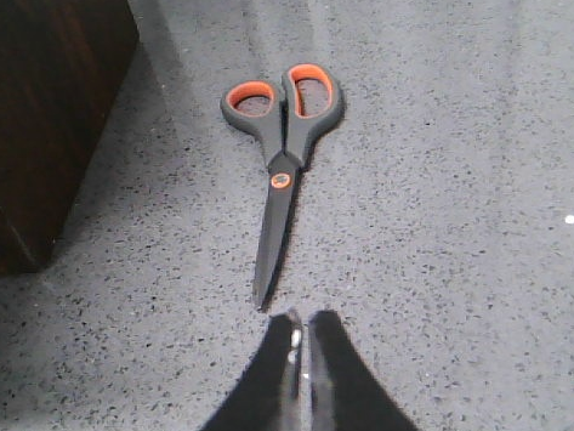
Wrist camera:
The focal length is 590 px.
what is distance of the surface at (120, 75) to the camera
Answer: The surface at (120, 75) appears at a camera distance of 0.440 m.
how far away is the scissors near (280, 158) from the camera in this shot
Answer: The depth of the scissors near (280, 158) is 0.337 m.
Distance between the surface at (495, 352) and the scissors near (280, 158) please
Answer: In the real scene, the surface at (495, 352) and the scissors near (280, 158) are separated by 0.158 m, point to point.
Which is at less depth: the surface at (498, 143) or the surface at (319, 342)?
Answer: The nearer to the camera, of the surface at (498, 143) and the surface at (319, 342), is the surface at (319, 342).
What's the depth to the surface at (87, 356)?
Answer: Relative to the camera, the surface at (87, 356) sits at a depth of 0.272 m.
